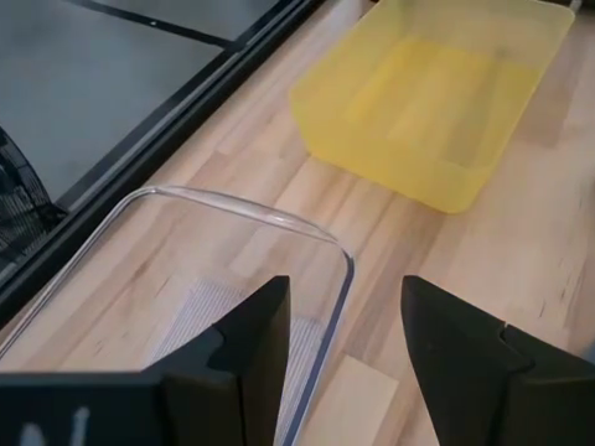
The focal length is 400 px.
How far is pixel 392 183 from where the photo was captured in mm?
362

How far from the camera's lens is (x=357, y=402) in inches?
10.72

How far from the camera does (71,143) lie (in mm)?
1998

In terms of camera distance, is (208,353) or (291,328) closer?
(208,353)

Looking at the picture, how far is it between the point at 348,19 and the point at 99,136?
1789mm

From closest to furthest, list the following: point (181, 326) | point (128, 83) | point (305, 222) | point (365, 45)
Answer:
point (181, 326) < point (305, 222) < point (365, 45) < point (128, 83)

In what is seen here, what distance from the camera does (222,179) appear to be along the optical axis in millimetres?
400

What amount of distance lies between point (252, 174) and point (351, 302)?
0.166 m

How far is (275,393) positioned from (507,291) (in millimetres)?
276

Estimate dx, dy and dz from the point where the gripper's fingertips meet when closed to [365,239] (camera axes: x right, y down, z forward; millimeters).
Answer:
(44, -6, 235)

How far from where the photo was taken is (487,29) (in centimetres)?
45.7

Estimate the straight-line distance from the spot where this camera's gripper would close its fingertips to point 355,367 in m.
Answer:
0.197

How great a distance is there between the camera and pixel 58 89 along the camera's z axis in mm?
2272

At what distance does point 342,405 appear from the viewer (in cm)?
27.2

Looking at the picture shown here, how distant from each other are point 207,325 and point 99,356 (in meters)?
0.084

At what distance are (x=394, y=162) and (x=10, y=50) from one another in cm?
308.4

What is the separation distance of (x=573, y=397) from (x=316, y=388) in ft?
0.832

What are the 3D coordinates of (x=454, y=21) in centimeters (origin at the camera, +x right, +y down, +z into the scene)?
(18.8, -24.1, 47.2)

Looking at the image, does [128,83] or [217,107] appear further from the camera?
[128,83]

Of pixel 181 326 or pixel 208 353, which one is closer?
pixel 208 353

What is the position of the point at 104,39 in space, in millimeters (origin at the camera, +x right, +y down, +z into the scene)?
(-1202, -1149, 2543)

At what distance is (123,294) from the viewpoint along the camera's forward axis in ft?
1.112

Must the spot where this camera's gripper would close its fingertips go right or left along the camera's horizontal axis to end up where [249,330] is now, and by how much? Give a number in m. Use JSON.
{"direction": "left", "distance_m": 0.023}

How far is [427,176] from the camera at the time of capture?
328mm

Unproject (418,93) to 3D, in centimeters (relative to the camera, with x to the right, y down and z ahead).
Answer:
(13.4, -14.4, 44.1)

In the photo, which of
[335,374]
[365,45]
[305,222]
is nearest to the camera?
[335,374]

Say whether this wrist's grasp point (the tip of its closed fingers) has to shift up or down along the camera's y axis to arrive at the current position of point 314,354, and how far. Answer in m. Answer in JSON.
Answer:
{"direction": "down", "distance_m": 0.077}
